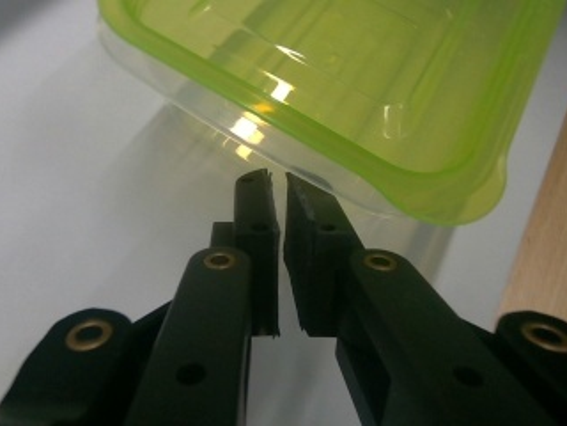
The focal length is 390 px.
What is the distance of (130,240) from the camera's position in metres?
0.12

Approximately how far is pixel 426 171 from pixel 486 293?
48 millimetres

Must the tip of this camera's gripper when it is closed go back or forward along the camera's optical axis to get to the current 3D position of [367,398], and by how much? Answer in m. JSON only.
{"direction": "back", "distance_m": 0.044}

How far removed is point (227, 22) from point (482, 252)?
0.459 feet

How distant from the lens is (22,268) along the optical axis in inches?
4.40

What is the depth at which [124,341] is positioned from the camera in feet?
0.19

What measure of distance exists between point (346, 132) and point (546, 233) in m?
0.10

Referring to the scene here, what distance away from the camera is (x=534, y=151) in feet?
0.56

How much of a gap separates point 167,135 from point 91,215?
0.04 m

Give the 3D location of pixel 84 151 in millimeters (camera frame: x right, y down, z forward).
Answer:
(-71, -22, 131)

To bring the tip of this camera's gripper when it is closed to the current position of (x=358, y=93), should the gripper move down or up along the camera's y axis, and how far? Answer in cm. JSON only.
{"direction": "up", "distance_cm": 5.2}

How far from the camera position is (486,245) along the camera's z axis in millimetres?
147

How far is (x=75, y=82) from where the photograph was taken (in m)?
0.14

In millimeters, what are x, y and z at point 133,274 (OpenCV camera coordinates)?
(-47, 19, 118)

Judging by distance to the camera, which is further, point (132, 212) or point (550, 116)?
point (550, 116)

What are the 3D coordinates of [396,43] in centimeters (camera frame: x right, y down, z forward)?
(5.1, -7.8, 18.1)

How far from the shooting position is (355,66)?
171mm

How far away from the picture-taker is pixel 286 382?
114mm

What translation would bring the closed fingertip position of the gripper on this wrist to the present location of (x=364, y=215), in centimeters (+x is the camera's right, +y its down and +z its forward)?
(2.6, -0.1, 2.1)

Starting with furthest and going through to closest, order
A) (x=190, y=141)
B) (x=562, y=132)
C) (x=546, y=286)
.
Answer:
1. (x=562, y=132)
2. (x=546, y=286)
3. (x=190, y=141)

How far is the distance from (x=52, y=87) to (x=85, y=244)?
66 mm

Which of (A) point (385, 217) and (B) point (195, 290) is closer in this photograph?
(B) point (195, 290)

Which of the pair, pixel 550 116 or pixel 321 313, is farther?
pixel 550 116

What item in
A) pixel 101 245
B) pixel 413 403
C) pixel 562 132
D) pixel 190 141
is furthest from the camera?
pixel 562 132

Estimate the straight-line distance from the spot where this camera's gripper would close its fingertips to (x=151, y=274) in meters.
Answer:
0.05

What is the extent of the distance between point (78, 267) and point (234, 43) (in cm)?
11.1

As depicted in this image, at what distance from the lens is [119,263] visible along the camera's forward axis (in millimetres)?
118
